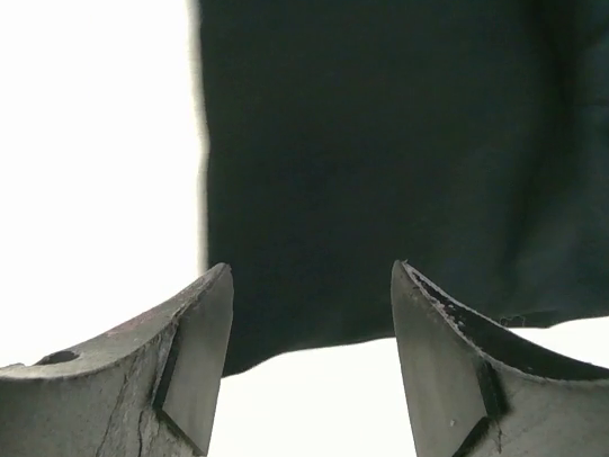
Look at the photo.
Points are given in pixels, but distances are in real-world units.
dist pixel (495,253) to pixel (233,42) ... 0.19 m.
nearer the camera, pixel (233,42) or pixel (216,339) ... Pixel (216,339).
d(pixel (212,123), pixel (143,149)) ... 0.03 m.
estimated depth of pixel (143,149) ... 0.20 m.
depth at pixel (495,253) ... 0.26 m.
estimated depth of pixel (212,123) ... 0.20 m.
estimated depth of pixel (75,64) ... 0.19 m.
